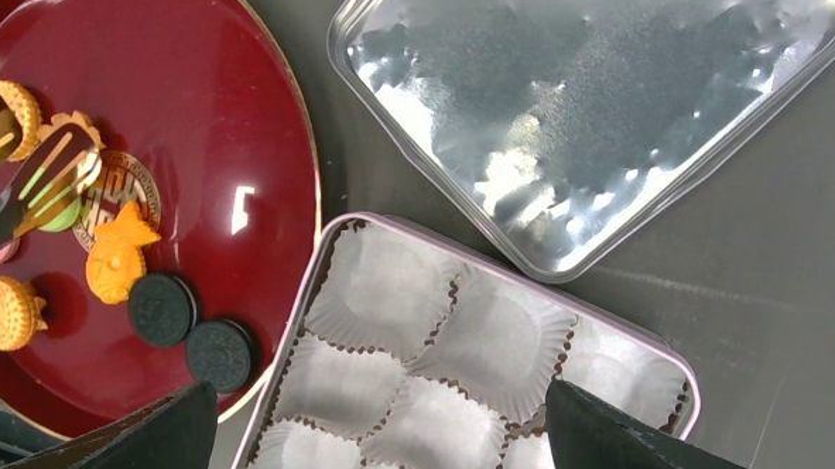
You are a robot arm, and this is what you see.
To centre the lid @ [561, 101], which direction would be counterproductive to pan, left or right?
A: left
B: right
A
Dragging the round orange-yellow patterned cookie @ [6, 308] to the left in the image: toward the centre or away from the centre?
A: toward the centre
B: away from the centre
B
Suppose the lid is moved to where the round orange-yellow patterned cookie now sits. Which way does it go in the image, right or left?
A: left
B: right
A
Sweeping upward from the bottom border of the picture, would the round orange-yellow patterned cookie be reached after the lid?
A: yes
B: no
B
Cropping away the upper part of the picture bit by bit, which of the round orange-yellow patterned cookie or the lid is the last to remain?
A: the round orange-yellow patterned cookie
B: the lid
A
